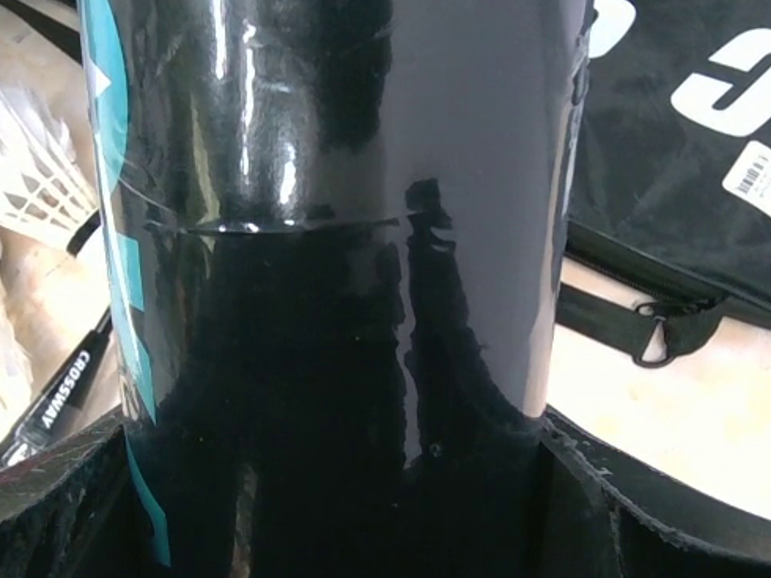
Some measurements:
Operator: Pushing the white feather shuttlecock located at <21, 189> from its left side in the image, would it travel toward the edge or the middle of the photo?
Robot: The middle.
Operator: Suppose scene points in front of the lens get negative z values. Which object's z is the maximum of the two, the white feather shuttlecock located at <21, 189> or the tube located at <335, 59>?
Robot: The tube.
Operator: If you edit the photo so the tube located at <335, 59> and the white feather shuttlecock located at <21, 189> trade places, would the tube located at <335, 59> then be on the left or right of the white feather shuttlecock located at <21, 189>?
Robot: Left.
